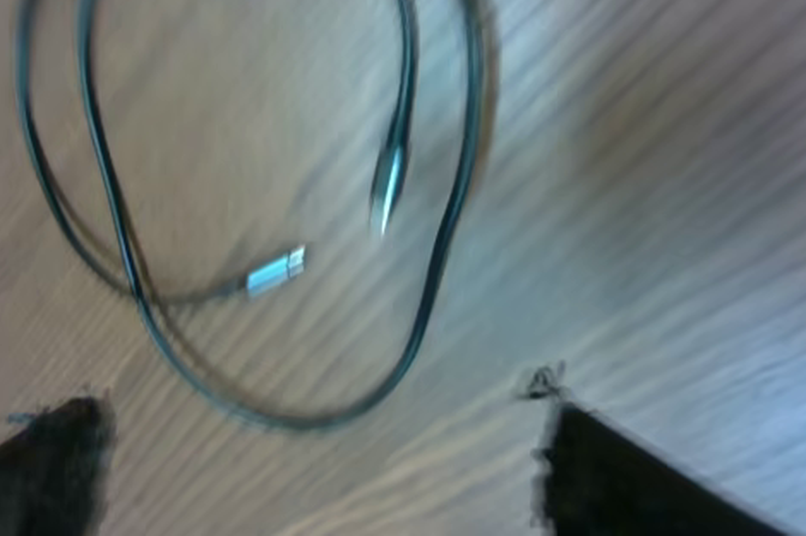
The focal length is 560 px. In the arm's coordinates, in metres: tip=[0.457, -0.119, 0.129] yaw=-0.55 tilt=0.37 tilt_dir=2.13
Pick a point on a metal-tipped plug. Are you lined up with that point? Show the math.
Metal-tipped plug: at (390, 178)
Spot straight below the gripper: (446, 228)
Offset right in the image ≈ -0.023 m
Offset up in the image ≈ 0.018 m
Image right, in the arm's axes = (cos(yaw), sin(yaw)) = (cos(-0.55), sin(-0.55)) = (0.853, -0.523)
Image up, in the arm's axes = (-sin(yaw), cos(yaw)) = (0.523, 0.853)
Move = offset right × image right + offset up × image up = -0.023 × (0.853, -0.523) + 0.018 × (0.523, 0.853) = (-0.010, 0.027) m
Target = tip + move = (0.457, -0.119) + (-0.010, 0.027) = (0.447, -0.092) m
Distance to move = √((-0.010)² + 0.027²) = 0.029 m
Lined up (within 0.02 m)? 0.029 ≥ 0.02, so no
